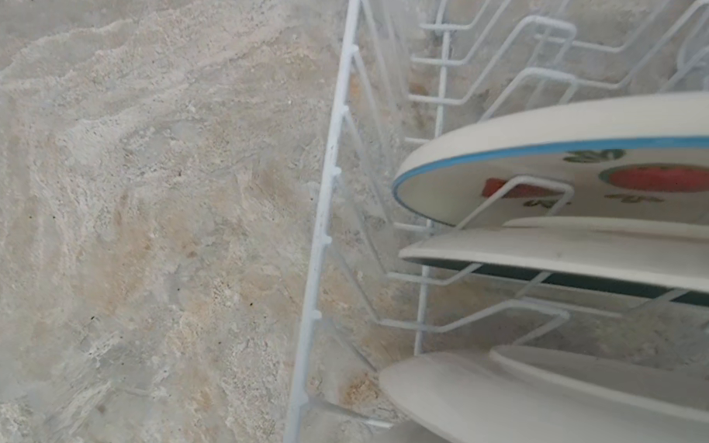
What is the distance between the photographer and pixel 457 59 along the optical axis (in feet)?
1.203

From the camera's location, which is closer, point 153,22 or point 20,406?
point 20,406

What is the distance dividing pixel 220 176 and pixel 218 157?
0.039ft

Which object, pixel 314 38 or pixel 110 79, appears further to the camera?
pixel 314 38

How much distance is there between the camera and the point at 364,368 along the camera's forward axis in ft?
0.914

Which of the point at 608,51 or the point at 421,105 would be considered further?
the point at 608,51

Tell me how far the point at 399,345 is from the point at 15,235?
9.08 inches

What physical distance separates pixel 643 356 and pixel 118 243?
297 millimetres

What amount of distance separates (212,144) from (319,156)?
0.218ft

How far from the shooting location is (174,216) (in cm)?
30.0

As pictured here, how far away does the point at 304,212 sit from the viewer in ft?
1.020

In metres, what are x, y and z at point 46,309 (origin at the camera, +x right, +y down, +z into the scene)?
(-0.174, 0.046, 0.269)

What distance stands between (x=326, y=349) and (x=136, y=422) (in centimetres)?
10.8

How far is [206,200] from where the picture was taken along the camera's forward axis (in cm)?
30.7

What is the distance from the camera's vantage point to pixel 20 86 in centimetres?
32.3

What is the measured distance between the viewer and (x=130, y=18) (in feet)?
1.157

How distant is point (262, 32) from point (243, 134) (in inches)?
2.89

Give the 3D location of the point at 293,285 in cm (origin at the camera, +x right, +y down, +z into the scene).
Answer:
(-3.6, 3.5, 29.2)

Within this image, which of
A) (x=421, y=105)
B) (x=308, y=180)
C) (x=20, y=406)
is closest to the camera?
(x=20, y=406)

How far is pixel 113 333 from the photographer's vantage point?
26.8 cm

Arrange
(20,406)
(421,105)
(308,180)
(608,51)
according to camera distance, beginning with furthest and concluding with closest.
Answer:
(608,51) → (421,105) → (308,180) → (20,406)

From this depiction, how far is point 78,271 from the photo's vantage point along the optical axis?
280mm

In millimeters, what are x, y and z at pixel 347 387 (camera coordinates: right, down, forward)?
(-5, 84, 273)
